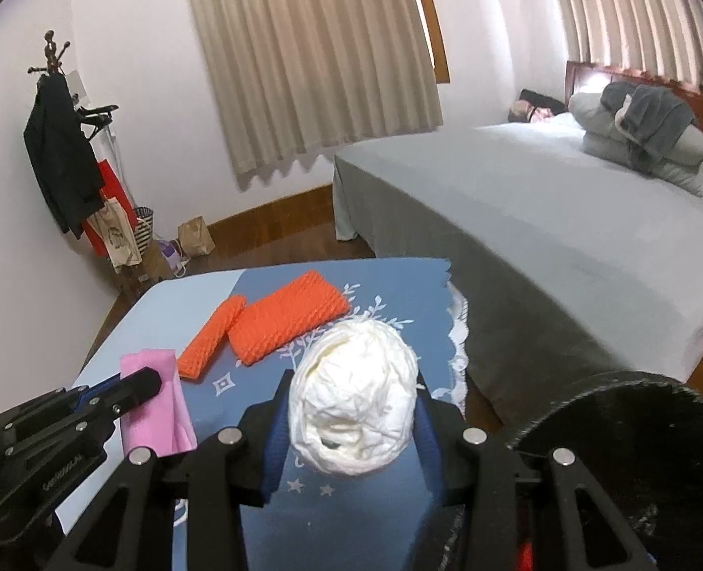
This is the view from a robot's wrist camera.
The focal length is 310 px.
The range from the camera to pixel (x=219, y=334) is 346 mm.
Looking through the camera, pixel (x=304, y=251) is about 1744 mm away.
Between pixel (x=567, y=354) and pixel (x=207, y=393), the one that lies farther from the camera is pixel (x=567, y=354).
